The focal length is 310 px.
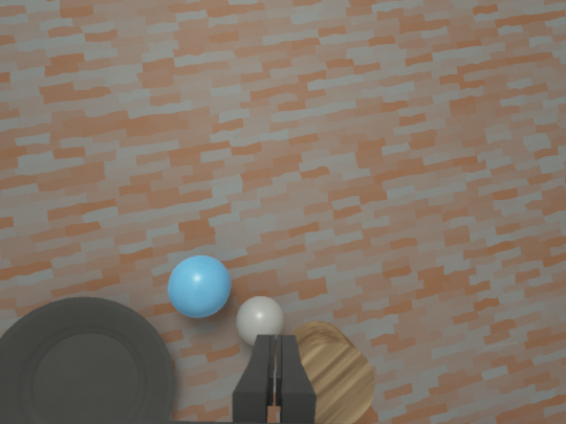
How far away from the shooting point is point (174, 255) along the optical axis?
264 millimetres

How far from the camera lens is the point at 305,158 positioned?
28.3cm

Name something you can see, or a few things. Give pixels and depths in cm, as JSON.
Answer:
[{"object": "ball", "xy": [199, 286], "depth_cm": 21.8}, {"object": "cylinder", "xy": [334, 373], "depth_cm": 21.2}, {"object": "plate", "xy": [71, 383], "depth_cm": 24.4}]

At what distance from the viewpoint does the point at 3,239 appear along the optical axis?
0.252m

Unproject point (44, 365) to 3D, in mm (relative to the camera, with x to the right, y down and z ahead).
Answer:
(-191, 124, 243)

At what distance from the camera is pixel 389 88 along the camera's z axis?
297mm

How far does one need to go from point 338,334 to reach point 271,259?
83mm

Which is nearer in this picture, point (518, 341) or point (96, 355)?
point (96, 355)

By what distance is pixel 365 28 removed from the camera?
0.982 feet

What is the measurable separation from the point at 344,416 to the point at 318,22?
0.334 metres

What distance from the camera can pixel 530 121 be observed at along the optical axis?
30.9cm

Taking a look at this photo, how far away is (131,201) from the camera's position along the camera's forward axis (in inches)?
10.40

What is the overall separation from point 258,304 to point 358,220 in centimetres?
11.9

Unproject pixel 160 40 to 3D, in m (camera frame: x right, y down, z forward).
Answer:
(-0.109, -0.153, 0.279)

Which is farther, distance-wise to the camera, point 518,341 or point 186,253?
point 518,341

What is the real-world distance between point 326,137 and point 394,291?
15.6 cm

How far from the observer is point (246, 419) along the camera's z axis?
0.308 ft
